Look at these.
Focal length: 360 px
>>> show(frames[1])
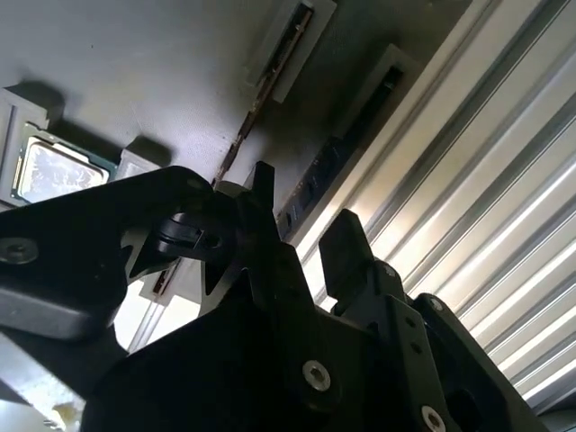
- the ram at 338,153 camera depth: 138 mm.
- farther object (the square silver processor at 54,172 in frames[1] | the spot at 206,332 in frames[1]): The square silver processor at 54,172 in frames[1].
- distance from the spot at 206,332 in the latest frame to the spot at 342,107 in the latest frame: 108 mm.
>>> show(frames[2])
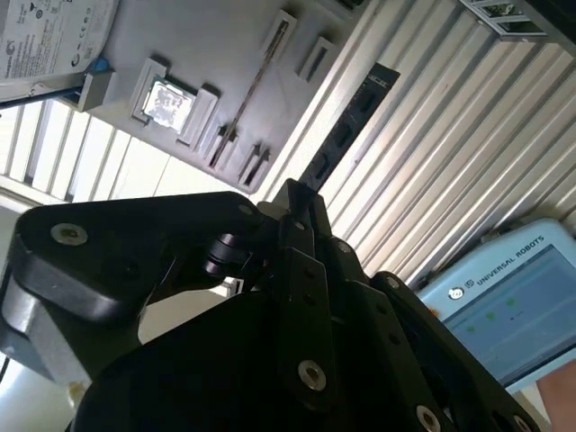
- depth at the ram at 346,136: 139 mm.
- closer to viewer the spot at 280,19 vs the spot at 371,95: The spot at 371,95.
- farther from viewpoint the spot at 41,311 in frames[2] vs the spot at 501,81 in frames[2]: The spot at 501,81 in frames[2].
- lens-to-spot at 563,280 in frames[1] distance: 201 mm.
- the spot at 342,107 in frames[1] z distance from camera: 146 mm.
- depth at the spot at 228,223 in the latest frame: 102 mm.
